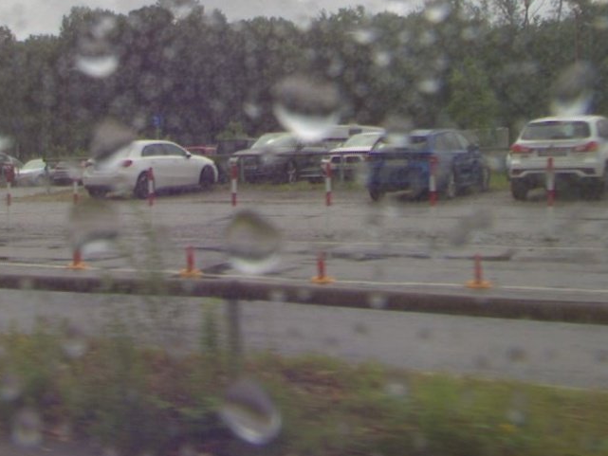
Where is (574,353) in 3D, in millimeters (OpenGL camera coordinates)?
(1726, -772, -6416)

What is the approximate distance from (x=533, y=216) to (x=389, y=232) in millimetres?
2812

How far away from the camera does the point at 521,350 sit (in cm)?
650

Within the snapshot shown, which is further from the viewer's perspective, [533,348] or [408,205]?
[408,205]

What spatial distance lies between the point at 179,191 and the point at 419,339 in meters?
20.3

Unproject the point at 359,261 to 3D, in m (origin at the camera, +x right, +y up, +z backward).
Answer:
(0.61, -0.36, -11.11)

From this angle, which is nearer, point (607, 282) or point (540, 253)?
point (607, 282)

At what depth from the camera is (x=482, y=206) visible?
18.5 metres

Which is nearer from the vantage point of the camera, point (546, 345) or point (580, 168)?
point (546, 345)

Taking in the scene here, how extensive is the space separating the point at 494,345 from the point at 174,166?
18.6m

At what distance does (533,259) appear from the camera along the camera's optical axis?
442 inches

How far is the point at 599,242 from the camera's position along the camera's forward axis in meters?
12.2

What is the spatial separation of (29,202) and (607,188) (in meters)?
13.8

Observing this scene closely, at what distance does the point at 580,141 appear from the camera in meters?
18.5

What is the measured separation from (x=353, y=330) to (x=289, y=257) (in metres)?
4.26

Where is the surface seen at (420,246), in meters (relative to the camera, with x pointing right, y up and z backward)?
(1.46, -0.21, -12.41)

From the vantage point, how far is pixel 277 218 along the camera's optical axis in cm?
1691

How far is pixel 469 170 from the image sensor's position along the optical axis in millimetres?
21286

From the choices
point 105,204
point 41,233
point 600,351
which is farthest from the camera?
point 105,204

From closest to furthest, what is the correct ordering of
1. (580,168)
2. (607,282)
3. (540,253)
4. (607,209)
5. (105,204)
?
1. (607,282)
2. (540,253)
3. (607,209)
4. (580,168)
5. (105,204)

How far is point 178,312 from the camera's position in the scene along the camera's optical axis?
4571mm

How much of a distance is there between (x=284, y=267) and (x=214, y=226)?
4.86 meters

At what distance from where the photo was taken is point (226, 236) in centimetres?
1404
